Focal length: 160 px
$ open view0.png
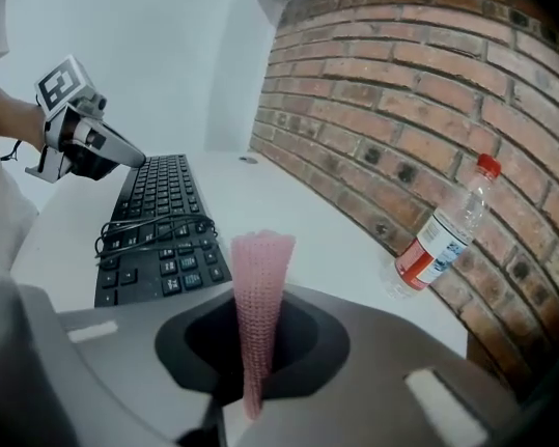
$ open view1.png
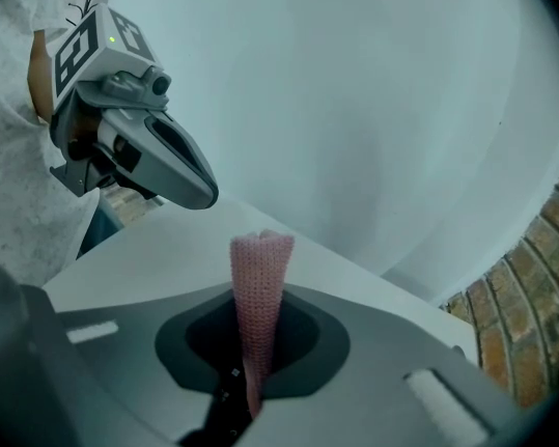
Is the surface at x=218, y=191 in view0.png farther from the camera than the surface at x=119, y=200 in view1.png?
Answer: No.
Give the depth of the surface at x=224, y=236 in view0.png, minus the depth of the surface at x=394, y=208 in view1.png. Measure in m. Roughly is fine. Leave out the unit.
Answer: -0.07
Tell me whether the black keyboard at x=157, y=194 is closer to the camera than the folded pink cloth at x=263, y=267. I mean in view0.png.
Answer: No.
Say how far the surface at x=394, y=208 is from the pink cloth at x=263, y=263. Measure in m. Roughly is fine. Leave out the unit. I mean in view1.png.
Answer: 0.32
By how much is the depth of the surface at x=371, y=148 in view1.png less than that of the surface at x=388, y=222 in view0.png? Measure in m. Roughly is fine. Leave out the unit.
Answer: 0.05
